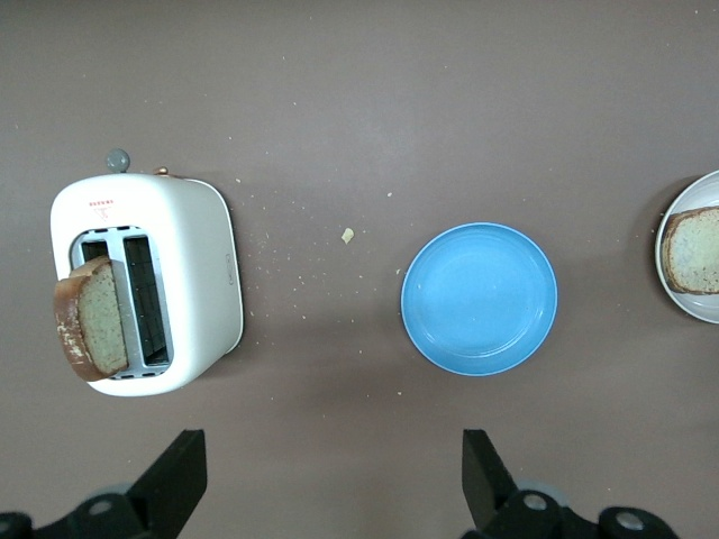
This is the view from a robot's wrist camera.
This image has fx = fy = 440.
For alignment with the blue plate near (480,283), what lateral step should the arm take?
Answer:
16.2 cm to the right
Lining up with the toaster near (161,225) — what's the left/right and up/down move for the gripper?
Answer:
18.1 cm to the left, 8.7 cm up
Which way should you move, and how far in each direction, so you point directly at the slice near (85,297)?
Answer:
23.1 cm to the left, 2.4 cm up
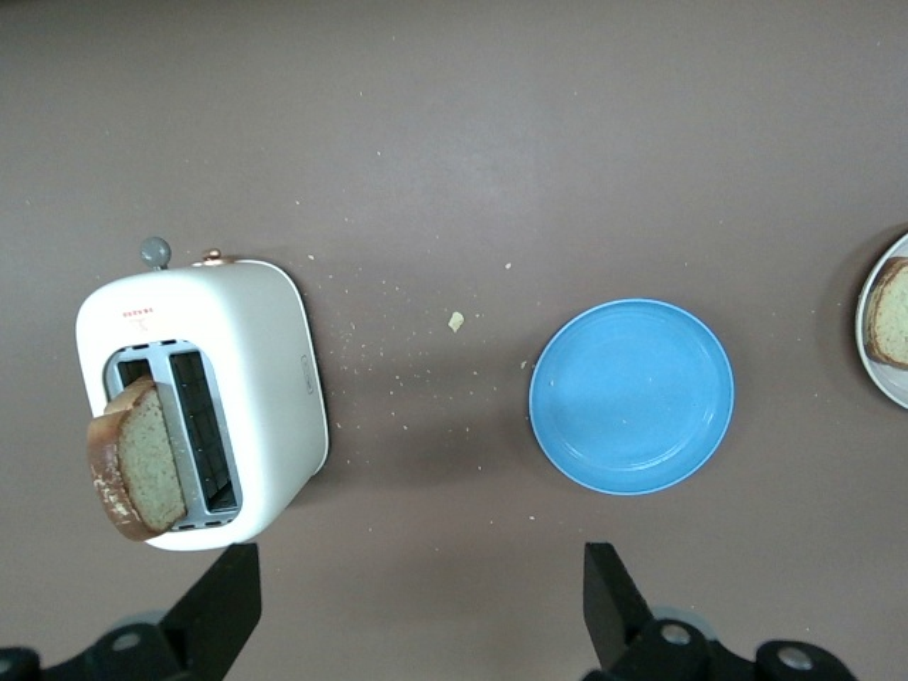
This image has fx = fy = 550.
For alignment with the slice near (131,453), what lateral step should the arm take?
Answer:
21.4 cm to the left
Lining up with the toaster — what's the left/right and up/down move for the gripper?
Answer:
16.8 cm to the left, 5.3 cm up
